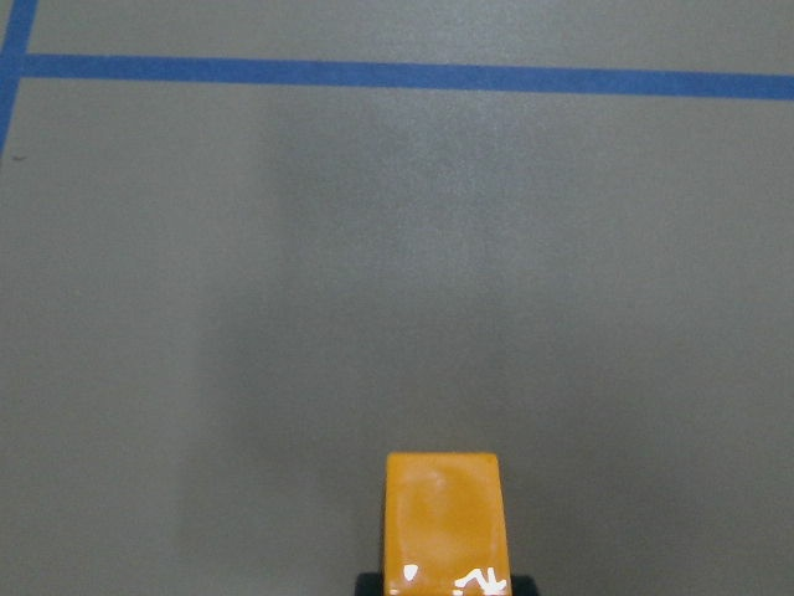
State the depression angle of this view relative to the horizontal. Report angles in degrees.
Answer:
77
